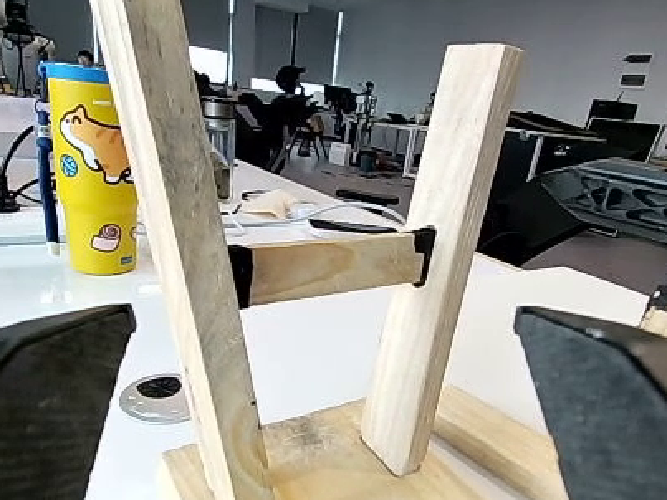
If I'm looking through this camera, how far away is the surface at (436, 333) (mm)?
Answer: 247 mm
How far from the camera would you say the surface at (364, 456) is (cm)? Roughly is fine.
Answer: 26 cm
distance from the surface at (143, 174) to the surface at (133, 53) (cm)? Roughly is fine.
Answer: 4 cm
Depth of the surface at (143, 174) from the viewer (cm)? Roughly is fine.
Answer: 17 cm
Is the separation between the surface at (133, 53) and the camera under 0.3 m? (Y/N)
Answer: Y
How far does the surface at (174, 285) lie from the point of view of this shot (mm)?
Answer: 176 mm
